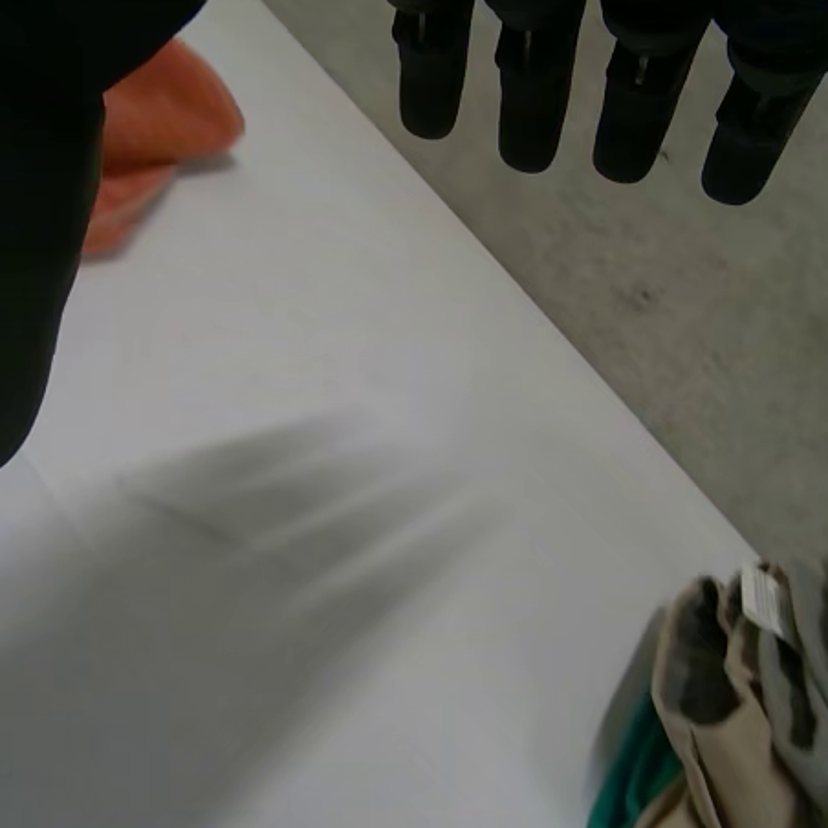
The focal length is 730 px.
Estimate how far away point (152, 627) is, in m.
0.199
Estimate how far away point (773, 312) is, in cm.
58.9
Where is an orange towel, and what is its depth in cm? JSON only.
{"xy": [145, 145], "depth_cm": 36.3}
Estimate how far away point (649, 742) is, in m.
0.292
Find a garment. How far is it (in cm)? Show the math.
Location: (753, 812)
Endpoints: (678, 752), (766, 721)
Span in the image = √((766 − 678)² + (752 − 721)²) = 93 px
Real span ≈ 2.8 cm
Depth = focal length × real span ÷ span in the image = 730 × 2.8 ÷ 93 = 22.0 cm
